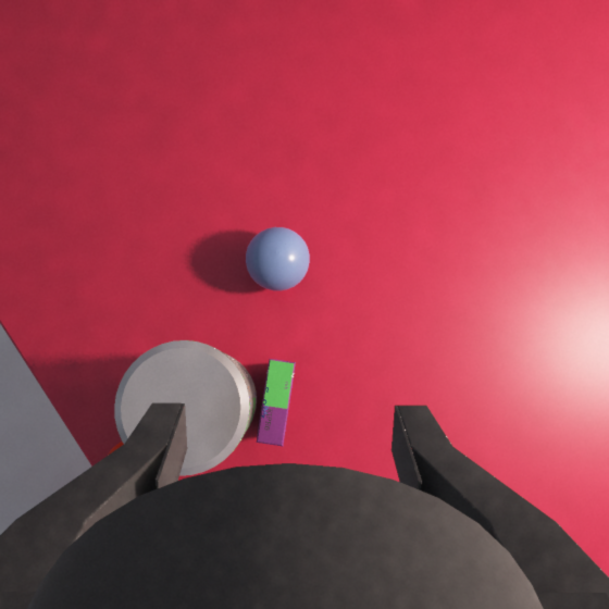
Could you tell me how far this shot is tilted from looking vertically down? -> 8°
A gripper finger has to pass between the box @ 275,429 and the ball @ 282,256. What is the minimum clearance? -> 4.8 cm
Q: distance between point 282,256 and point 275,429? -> 11.4 cm
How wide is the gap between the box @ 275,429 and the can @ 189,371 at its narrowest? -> 0.5 cm
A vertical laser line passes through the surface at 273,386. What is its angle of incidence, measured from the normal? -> 0°
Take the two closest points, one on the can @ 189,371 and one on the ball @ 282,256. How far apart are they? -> 5.1 cm
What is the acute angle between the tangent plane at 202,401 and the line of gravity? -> 90°
